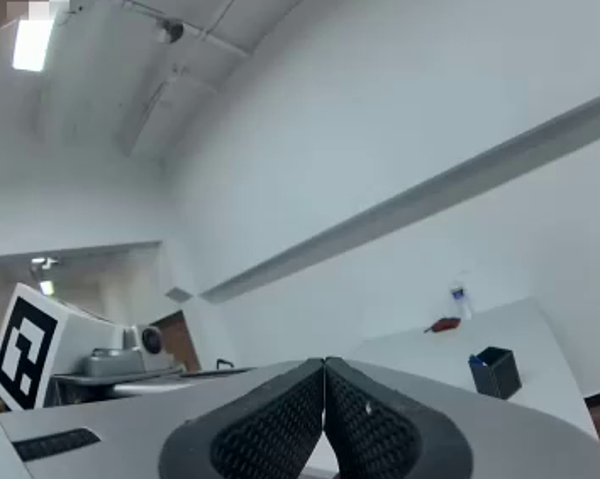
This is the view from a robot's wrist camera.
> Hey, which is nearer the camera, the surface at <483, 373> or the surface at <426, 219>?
The surface at <483, 373>.
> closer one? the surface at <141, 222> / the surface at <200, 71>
The surface at <200, 71>.
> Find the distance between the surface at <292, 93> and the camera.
1.30 m.
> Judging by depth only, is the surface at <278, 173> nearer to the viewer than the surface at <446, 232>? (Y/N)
N.
